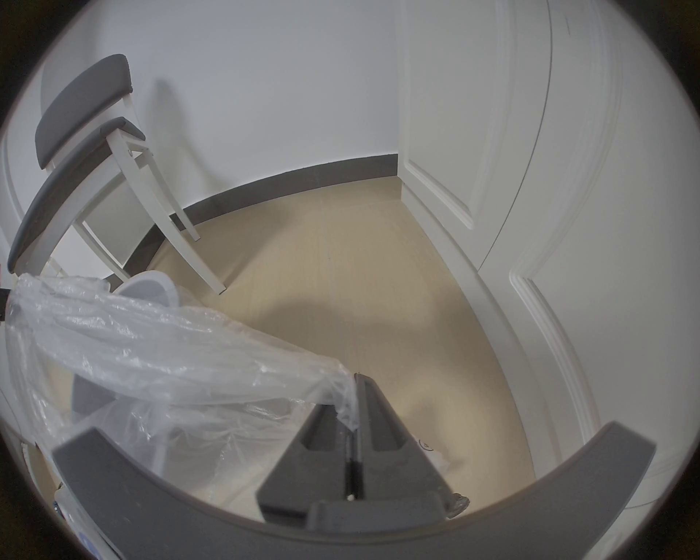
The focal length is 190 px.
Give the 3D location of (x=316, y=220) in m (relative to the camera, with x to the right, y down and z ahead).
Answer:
(-0.101, -0.184, 0.559)

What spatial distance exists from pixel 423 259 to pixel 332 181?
50.1cm

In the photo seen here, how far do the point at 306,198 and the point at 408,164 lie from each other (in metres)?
0.39

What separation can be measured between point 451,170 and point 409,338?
0.993 ft

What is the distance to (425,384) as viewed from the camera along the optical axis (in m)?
0.26

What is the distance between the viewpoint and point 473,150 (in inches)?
8.02

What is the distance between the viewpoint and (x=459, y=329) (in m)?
0.31

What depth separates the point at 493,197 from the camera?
0.658ft

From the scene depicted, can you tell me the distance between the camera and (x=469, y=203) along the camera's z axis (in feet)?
0.84

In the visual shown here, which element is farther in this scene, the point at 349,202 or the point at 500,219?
the point at 349,202

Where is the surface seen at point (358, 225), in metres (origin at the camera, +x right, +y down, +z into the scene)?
(0.026, -0.155, 0.520)

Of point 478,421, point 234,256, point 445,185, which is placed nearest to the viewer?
point 478,421

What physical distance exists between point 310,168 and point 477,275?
25.80 inches

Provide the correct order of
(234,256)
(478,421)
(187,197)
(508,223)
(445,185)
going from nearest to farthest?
(508,223) < (478,421) < (445,185) < (234,256) < (187,197)

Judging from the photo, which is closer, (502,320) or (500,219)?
(500,219)

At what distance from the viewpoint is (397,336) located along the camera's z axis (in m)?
0.32

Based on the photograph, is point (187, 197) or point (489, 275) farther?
point (187, 197)

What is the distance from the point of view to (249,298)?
402 millimetres

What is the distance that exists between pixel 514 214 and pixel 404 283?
24.3 centimetres

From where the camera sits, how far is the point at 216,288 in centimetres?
40.6

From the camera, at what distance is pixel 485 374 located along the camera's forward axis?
0.836 feet

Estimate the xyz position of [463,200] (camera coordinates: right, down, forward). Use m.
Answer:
(0.188, -0.131, 0.266)

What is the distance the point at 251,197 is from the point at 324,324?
63.3 cm
